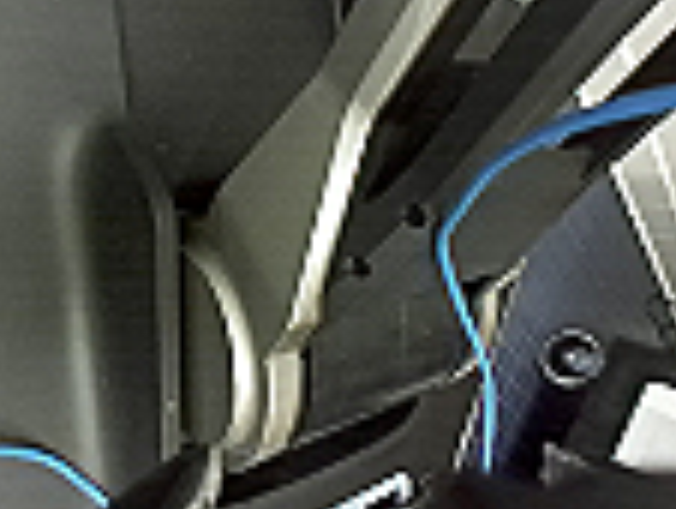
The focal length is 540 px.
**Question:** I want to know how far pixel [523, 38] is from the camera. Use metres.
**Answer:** The distance between the lens and pixel [523, 38] is 0.160 m.

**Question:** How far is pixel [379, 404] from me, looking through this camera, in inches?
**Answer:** Pixel [379, 404] appears at a camera distance of 11.3 in.

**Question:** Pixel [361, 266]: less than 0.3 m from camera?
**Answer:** Yep.

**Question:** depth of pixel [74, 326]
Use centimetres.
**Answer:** The range from the camera to pixel [74, 326] is 25.4 cm.

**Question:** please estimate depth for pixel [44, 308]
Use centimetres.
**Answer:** Along the camera's viewing axis, pixel [44, 308] is 24.5 cm out.

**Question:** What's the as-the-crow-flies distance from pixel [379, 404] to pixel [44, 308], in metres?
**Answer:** Pixel [379, 404] and pixel [44, 308] sit about 0.176 m from each other.

